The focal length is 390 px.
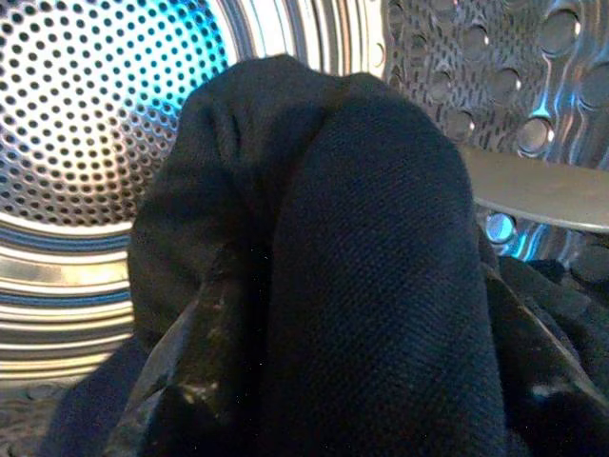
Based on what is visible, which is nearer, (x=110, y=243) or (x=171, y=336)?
(x=171, y=336)

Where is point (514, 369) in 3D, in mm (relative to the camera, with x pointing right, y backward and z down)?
(32, -60, 22)

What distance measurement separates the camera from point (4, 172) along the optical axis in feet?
1.24

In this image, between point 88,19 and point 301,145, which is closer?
point 301,145

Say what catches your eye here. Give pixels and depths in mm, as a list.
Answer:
- perforated steel drum (87, 132): 396 mm

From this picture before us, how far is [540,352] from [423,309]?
0.02 metres

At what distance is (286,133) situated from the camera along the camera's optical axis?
0.08 meters

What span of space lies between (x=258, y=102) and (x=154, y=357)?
61mm

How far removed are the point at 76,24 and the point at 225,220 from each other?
386 millimetres

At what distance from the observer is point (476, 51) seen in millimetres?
374

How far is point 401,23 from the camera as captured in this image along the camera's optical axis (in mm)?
382

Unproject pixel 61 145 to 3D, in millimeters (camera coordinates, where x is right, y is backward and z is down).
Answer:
(-249, -390, -83)

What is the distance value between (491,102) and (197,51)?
1.024 feet

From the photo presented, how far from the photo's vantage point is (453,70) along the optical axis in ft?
1.26

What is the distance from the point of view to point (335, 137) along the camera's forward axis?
66 mm

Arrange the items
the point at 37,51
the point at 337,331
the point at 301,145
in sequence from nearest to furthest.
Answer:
the point at 337,331 → the point at 301,145 → the point at 37,51

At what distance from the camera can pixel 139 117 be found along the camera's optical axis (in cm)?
41.1

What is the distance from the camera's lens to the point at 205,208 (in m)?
0.10
